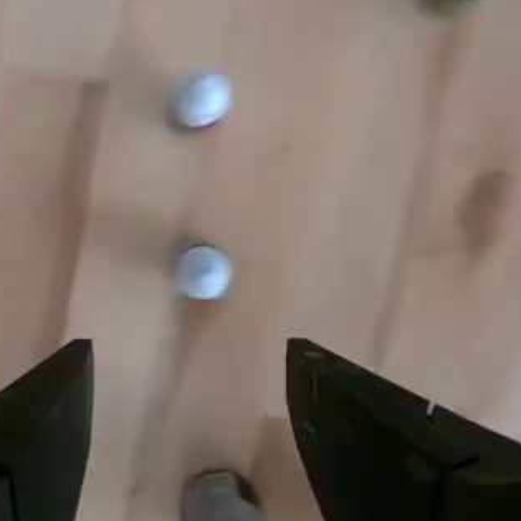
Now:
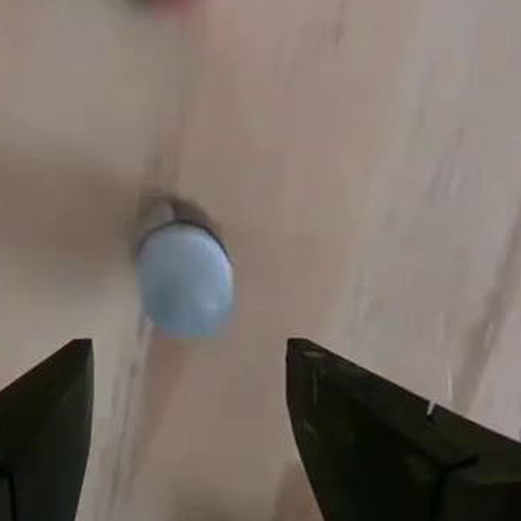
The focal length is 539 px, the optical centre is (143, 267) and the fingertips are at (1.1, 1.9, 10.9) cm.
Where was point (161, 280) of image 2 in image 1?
[190, 276]
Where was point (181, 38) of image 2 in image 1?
[202, 149]
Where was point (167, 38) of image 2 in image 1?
[195, 149]
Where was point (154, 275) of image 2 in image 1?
[186, 273]
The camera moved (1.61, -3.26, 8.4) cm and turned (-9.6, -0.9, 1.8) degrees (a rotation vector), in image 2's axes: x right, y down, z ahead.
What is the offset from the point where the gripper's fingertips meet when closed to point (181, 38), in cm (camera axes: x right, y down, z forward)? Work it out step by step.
In image 1: (202, 149)
Lens distortion: small
Without the rotation = (202, 149) rotated by (9.6, 0.9, -1.8) degrees = (209, 47)
Disparity in x = 209 - 181 = 28 px
Pixels from centre = 209 - 143 = 66 px
Depth = (focal length × move right - pixels from centre × move ahead) / disparity = (539 × 1.61 - 66 × 8.4) / 28 = (867.79 - 554.4) / 28 = 313.39 / 28 = 11.2 cm
Right of the camera = (x - centre x) × depth / focal length = (181 - 143) × 11.2 / 539 = 0.8 cm
Down from the camera = (y - centre y) × depth / focal length = (38 - 267) × 11.2 / 539 = -4.8 cm
Offset = (right, down, depth) - fingertips = (0.8, -4.8, 11.2) - (1.1, 1.9, 10.9) = (-0.3, -6.7, 0.3) cm
Would the fingertips close on that exact spot? no
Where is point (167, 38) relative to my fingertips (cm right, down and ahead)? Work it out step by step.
In image 1: (195, 149)
Lens distortion: small
Without the rotation = (195, 149) rotated by (9.6, 0.9, -1.8) degrees = (201, 48)
Disparity in x = 201 - 167 = 34 px
Pixels from centre = 201 - 143 = 58 px
Depth = (focal length × move right - pixels from centre × move ahead) / disparity = (539 × 1.61 - 58 × 8.4) / 34 = (867.79 - 487.2) / 34 = 380.59 / 34 = 11.2 cm
Right of the camera = (x - centre x) × depth / focal length = (167 - 143) × 11.2 / 539 = 0.5 cm
Down from the camera = (y - centre y) × depth / focal length = (38 - 267) × 11.2 / 539 = -4.8 cm
Offset = (right, down, depth) - fingertips = (0.5, -4.8, 11.2) - (1.1, 1.9, 10.9) = (-0.6, -6.7, 0.3) cm
Would the fingertips close on that exact spot? no
